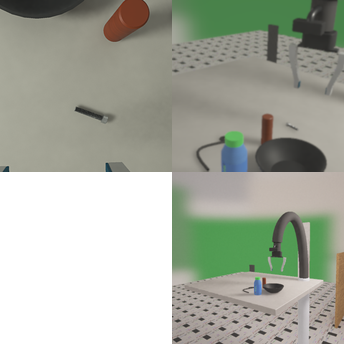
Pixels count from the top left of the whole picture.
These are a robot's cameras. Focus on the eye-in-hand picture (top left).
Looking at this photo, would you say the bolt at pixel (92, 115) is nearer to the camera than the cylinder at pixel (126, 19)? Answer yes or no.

no

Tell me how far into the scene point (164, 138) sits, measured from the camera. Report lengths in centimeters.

26 cm

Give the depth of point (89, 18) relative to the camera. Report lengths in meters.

0.24 m

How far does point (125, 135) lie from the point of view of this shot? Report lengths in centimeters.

25 cm

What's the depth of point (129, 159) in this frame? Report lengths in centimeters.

25 cm

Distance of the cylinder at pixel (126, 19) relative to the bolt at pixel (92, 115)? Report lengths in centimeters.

11 cm

